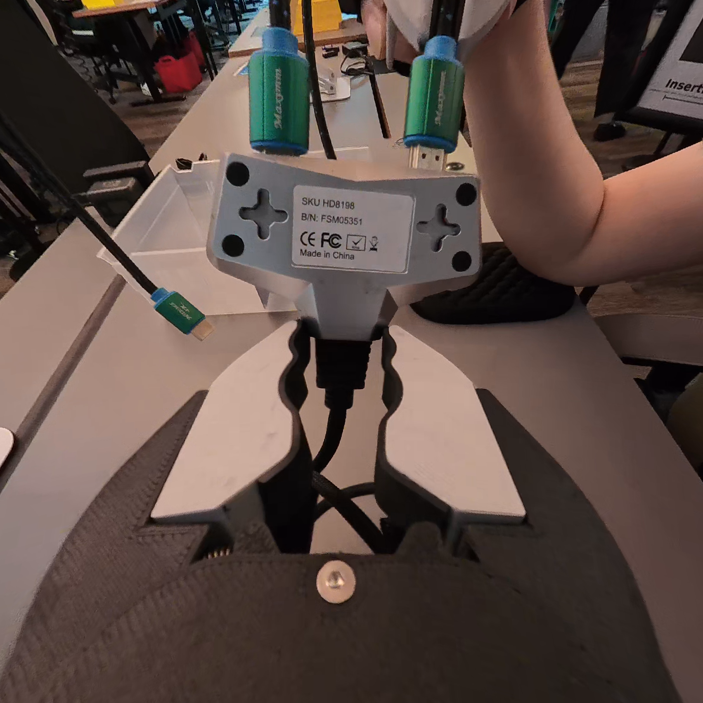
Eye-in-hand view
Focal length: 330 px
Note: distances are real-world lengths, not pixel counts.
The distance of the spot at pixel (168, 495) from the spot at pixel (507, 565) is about 6.3 cm.
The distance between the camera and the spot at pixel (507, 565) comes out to 5.6 cm.
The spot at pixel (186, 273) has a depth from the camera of 34.6 cm.
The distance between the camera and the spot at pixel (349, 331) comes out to 12.3 cm.
